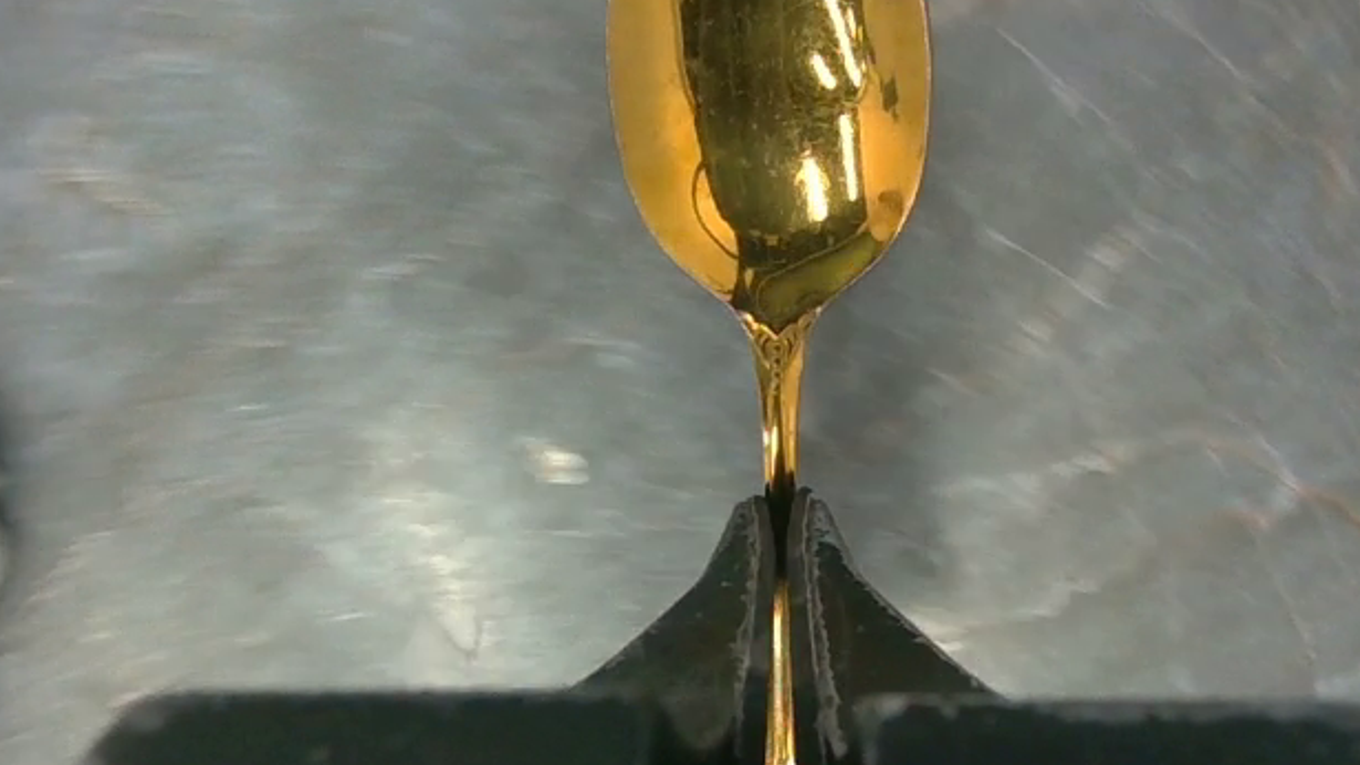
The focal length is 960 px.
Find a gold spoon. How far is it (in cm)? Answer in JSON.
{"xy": [764, 32], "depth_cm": 12.1}
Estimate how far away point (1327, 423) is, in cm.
16.4
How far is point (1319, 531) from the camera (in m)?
0.168
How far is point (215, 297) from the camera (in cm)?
16.1
